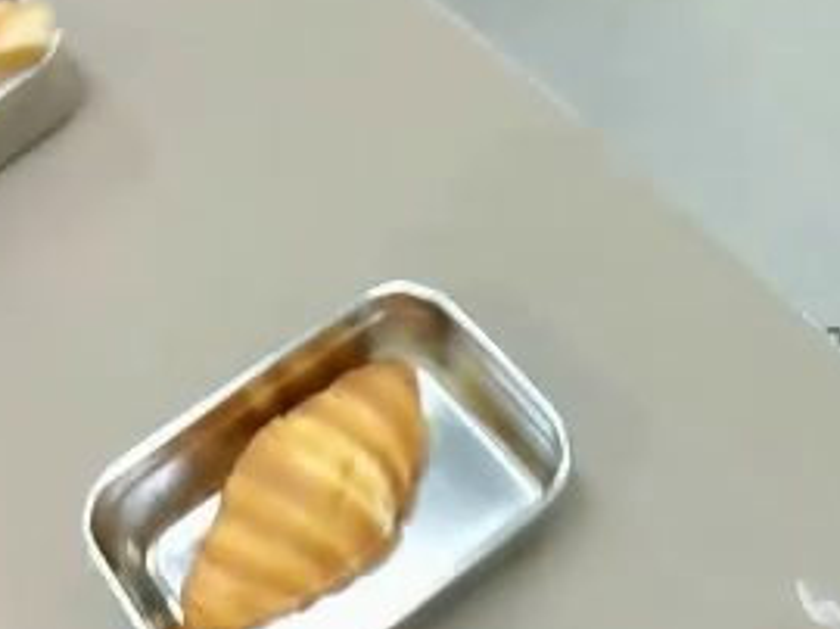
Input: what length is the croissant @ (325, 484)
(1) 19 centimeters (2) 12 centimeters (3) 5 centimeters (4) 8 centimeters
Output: (2) 12 centimeters
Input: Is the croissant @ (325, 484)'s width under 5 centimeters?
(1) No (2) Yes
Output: (1) No
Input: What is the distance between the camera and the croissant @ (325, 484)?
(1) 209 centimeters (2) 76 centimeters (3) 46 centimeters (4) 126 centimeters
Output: (3) 46 centimeters
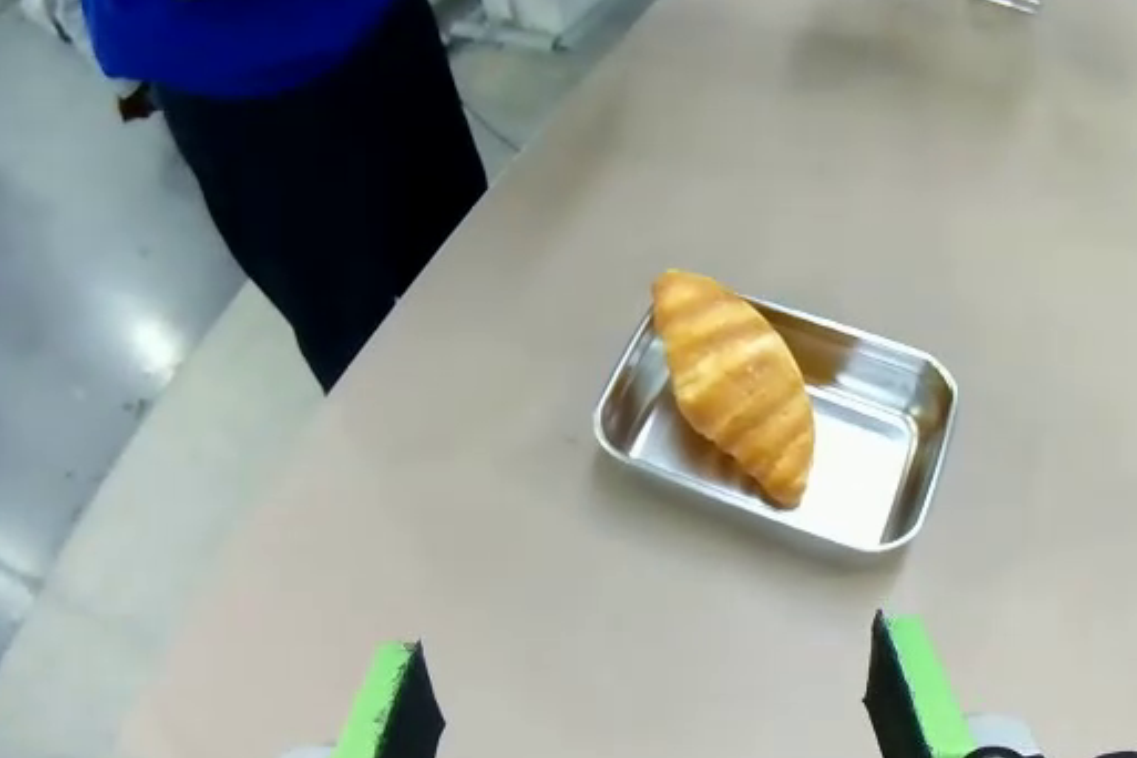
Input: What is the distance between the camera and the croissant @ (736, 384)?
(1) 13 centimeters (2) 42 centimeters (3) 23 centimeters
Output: (2) 42 centimeters
